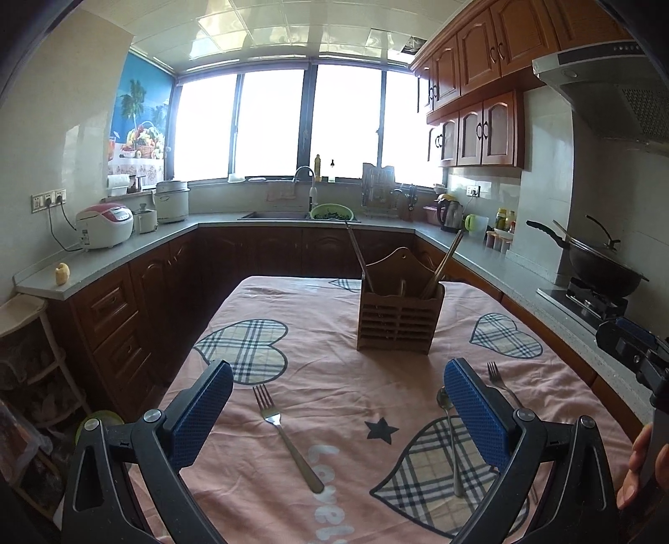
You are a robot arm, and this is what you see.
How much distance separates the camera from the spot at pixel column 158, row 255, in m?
The camera is 1.058 metres from the spot at pixel column 158, row 255.
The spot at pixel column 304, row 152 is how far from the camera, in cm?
Roughly 200.1 centimetres from the viewpoint.
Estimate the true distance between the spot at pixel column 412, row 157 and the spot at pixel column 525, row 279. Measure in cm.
Around 172.3 centimetres.
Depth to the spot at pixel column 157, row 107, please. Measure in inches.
That's 55.6 inches.
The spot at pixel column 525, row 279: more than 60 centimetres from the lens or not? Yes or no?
Yes.
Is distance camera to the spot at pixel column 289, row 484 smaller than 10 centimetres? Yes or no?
No.
